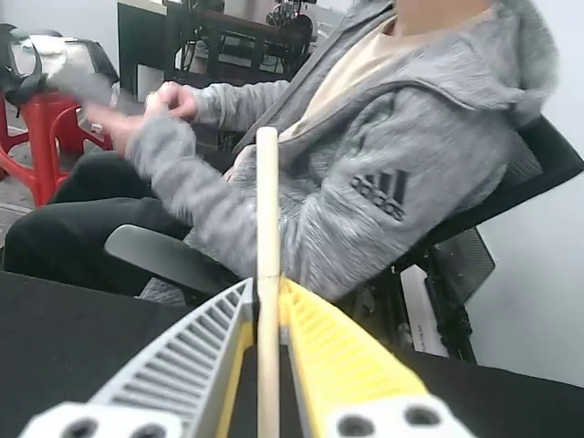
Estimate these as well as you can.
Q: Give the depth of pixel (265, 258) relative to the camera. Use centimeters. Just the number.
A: 13.7
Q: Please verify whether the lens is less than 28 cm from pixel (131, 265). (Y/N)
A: N
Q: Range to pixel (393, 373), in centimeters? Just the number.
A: 8.7
